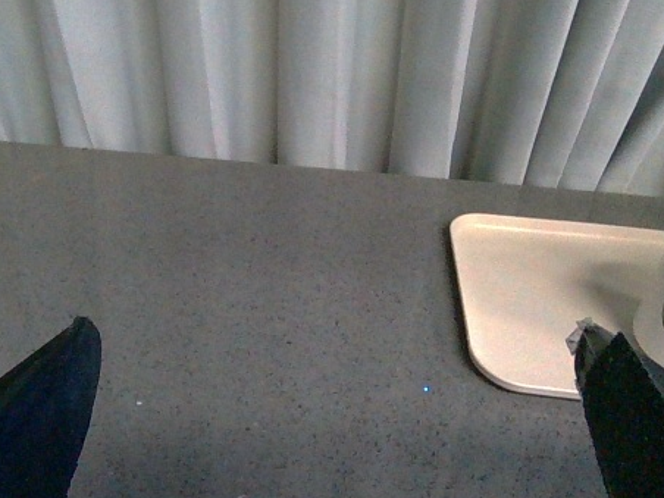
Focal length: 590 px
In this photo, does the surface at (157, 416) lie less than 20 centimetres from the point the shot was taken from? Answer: Nope
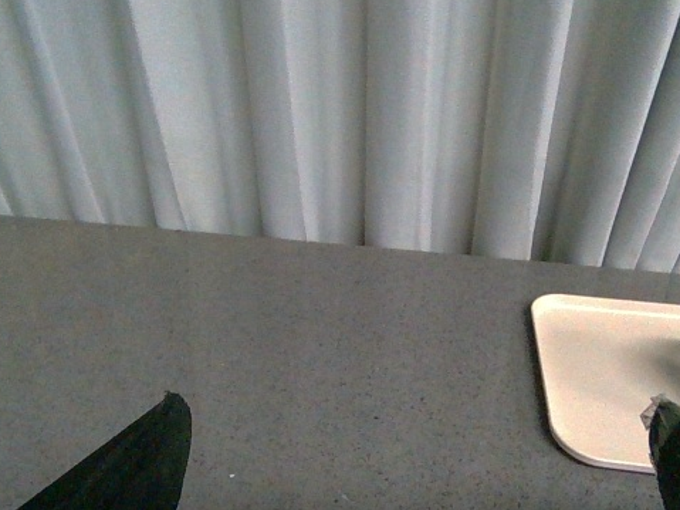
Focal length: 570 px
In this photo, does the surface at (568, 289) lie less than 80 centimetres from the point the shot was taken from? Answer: Yep
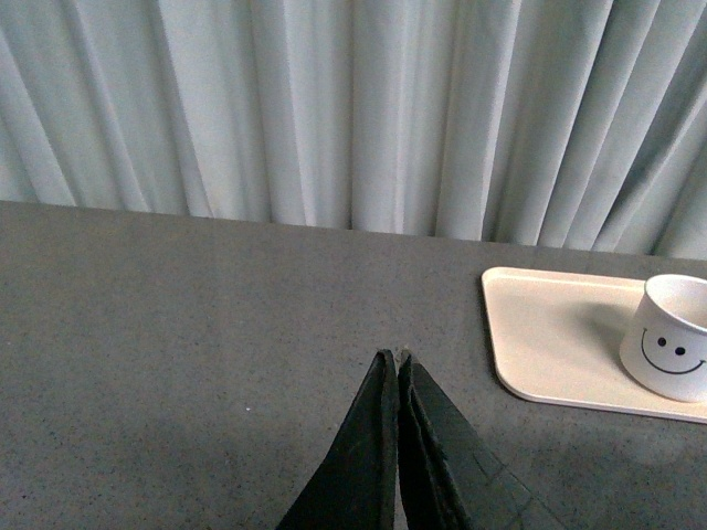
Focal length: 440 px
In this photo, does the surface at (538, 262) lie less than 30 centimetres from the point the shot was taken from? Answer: Nope
